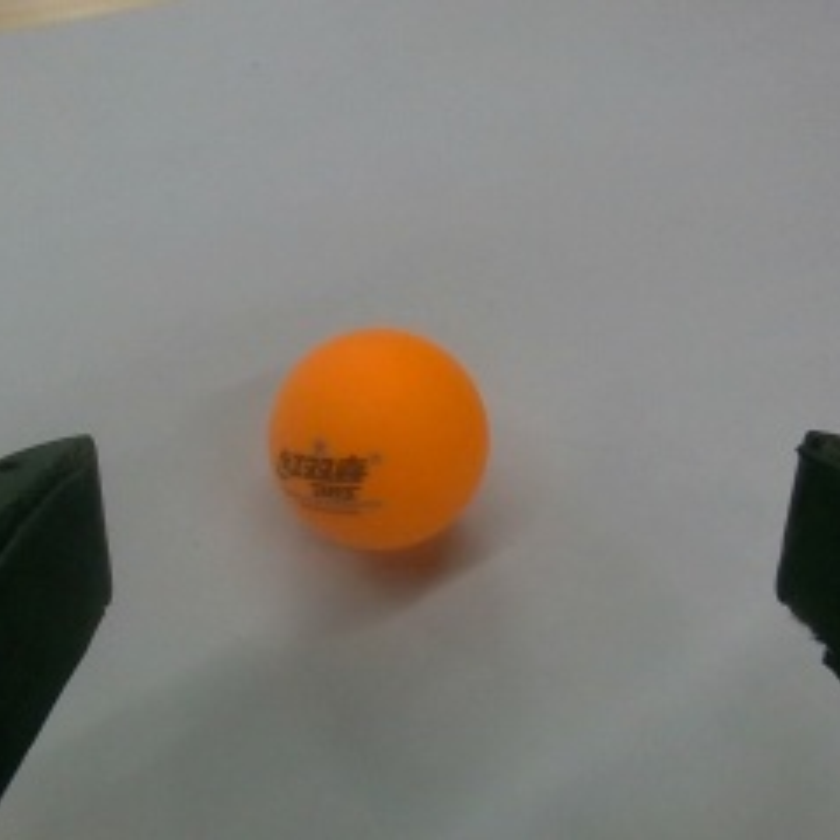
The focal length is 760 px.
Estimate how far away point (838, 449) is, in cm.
7.4
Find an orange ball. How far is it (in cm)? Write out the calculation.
Position in the image: (379, 435)
Edges: (271, 439), (488, 439)
Size in pixels = 488 - 271 = 217 px
Actual size: about 3.7 cm
Distance from the camera = focal length * actual size / size in pixels = 760 * 3.7 / 217 = 13.0 cm
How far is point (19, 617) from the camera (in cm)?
7.2
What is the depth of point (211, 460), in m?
0.159
